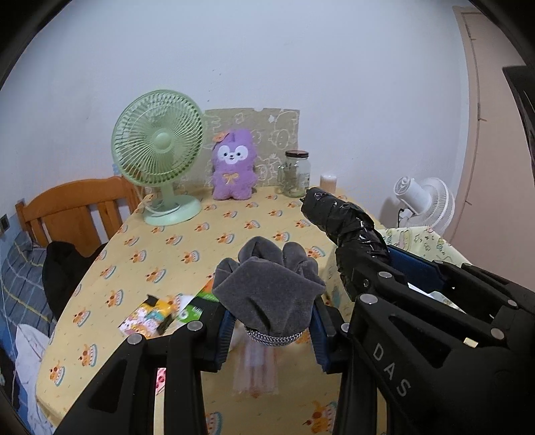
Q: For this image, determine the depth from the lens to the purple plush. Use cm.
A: 58.1 centimetres
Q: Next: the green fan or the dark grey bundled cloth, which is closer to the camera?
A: The dark grey bundled cloth
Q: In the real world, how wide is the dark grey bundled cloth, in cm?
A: 4.7 centimetres
